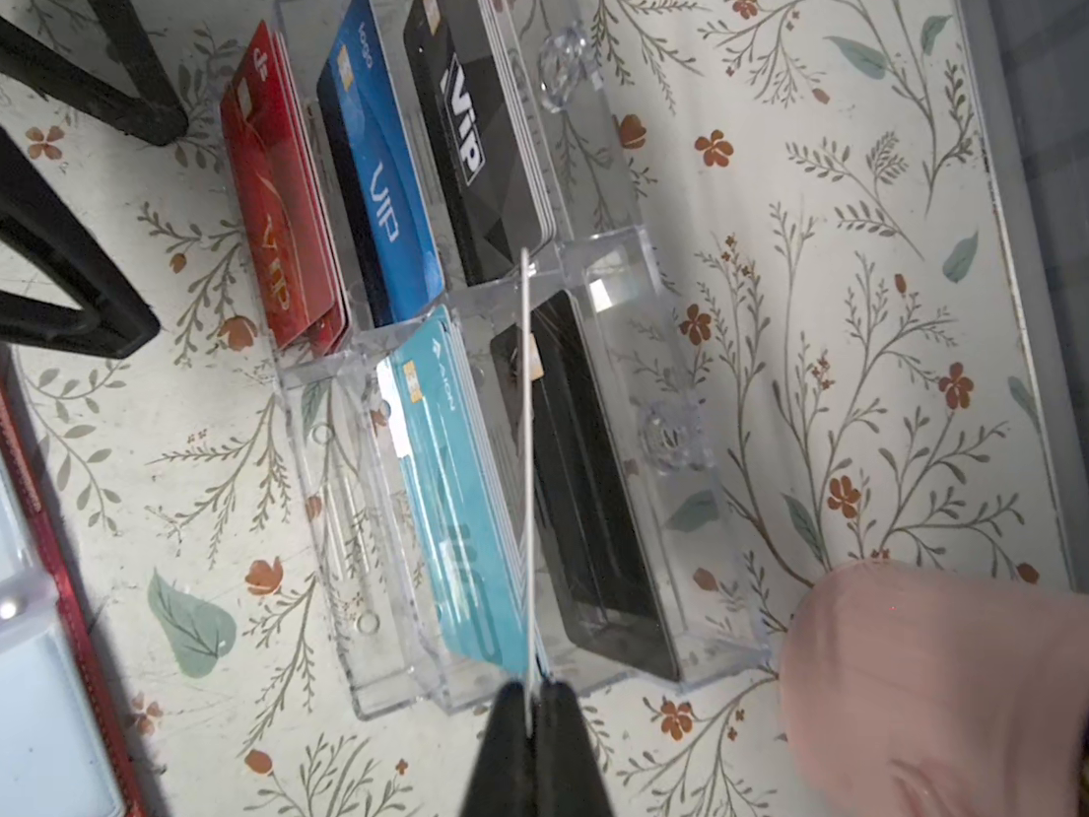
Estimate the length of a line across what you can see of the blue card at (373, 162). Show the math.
Physical span ≈ 8.5 cm
Edge pixels: (339, 27), (413, 317)
Apparent span = √((413 − 339)² + (317 − 27)²) = 299 px
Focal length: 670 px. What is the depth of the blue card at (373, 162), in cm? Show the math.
Distance = focal length × physical span ÷ apparent span = 670 × 8.5 ÷ 299 = 19.0 cm
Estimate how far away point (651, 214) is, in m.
0.28
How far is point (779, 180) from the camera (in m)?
0.29
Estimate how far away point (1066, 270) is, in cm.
33.5
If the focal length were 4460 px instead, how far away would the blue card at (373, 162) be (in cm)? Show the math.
Distance = focal length × physical span ÷ apparent span = 4460 × 8.5 ÷ 299 = 126.8 cm
